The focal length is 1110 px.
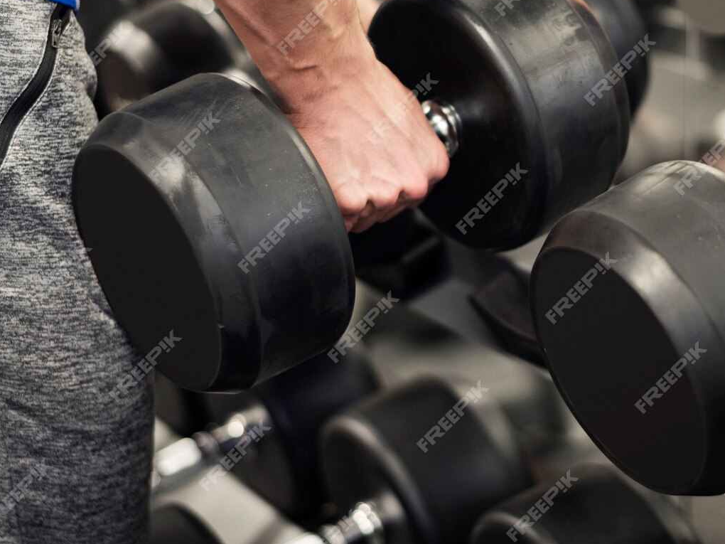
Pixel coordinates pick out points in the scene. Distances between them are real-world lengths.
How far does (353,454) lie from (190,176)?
1.75 ft

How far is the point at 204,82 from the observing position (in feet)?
2.91

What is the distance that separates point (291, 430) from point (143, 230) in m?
0.63

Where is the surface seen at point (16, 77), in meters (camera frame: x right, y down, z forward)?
(-0.27, -0.15, 0.89)

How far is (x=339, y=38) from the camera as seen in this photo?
0.88 meters

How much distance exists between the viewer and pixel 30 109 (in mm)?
893

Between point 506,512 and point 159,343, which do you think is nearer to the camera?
point 159,343

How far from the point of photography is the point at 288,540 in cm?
168

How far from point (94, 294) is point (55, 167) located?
0.11m

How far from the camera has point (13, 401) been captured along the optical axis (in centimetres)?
93

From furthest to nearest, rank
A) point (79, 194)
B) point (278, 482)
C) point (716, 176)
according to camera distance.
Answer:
1. point (278, 482)
2. point (79, 194)
3. point (716, 176)

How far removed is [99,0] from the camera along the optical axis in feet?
6.24

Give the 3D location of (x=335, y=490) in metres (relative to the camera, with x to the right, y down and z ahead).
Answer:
(-0.03, 0.26, 1.34)

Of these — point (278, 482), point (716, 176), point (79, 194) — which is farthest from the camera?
point (278, 482)

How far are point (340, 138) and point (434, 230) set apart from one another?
39 cm

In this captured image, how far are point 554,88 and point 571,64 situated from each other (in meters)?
0.03

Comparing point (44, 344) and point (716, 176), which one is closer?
point (716, 176)

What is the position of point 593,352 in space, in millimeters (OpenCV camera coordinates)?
(162, 57, 775)

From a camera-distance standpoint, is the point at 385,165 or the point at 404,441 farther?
the point at 404,441

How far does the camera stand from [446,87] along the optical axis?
3.35 ft

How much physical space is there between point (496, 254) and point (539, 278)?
0.38 meters

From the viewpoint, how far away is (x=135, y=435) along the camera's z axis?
0.97 meters

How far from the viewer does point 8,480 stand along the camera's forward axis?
37.3 inches
